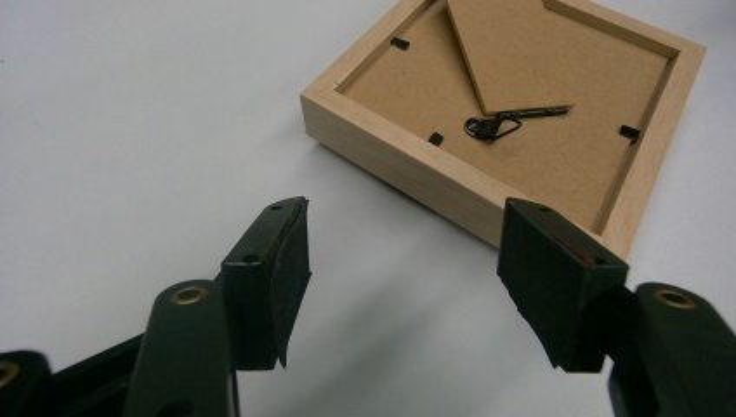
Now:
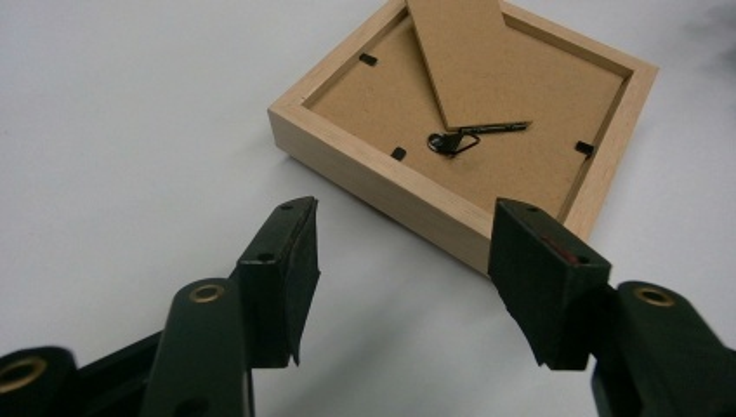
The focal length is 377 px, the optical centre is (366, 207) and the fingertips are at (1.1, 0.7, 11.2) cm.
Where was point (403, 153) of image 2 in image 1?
[441, 138]
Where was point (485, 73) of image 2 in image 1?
[522, 56]
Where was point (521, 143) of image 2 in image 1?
[562, 127]
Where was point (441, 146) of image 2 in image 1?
[480, 131]
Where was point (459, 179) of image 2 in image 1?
[499, 165]
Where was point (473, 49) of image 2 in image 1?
[510, 31]
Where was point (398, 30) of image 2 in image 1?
[430, 13]
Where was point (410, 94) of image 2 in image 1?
[445, 79]
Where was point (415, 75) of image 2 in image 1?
[450, 59]
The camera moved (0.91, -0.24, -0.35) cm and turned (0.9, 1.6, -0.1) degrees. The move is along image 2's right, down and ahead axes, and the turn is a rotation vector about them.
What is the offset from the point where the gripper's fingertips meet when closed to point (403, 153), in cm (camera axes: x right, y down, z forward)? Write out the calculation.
In image 1: (441, 138)
Lens distortion: small
With the camera's turn undone = (441, 138) rotated by (-0.9, -1.6, 0.1) degrees = (430, 145)
Shift in x = 430 − 403 = 27 px
Pixels from centre = 430 − 366 = 64 px
Depth = (focal length × move right − pixels from centre × move ahead) ÷ shift = (377 × 0.91 − 64 × (-0.35)) ÷ 27 = (343.07 − (-22.4)) ÷ 27 = 365.47 ÷ 27 = 13.5 cm
Right of the camera = (x − centre x) × depth ÷ focal length = (403 − 366) × 13.5 ÷ 377 = 1.3 cm
Down from the camera = (y − centre y) × depth ÷ focal length = (153 − 207) × 13.5 ÷ 377 = -1.9 cm
Offset = (right, down, depth) − fingertips = (1.3, -1.9, 13.5) − (1.1, 0.7, 11.2) = (0.2, -2.6, 2.3) cm
Is that point where the fingertips would close? no
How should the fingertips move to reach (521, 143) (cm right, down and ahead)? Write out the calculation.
In image 1: (562, 127)
Lens distortion: small
With the camera's turn undone = (562, 127) rotated by (-0.9, -1.6, 0.1) degrees = (548, 135)
Shift in x = 548 − 521 = 27 px
Pixels from centre = 548 − 366 = 182 px
Depth = (focal length × move right − pixels from centre × move ahead) ÷ shift = (377 × 0.91 − 182 × (-0.35)) ÷ 27 = (343.07 − (-63.7)) ÷ 27 = 406.77 ÷ 27 = 15.1 cm
Right of the camera = (x − centre x) × depth ÷ focal length = (521 − 366) × 15.1 ÷ 377 = 6.2 cm
Down from the camera = (y − centre y) × depth ÷ focal length = (143 − 207) × 15.1 ÷ 377 = -2.6 cm
Offset = (right, down, depth) − fingertips = (6.2, -2.6, 15.1) − (1.1, 0.7, 11.2) = (5.1, -3.3, 3.9) cm
Is that point where the fingertips would close? no
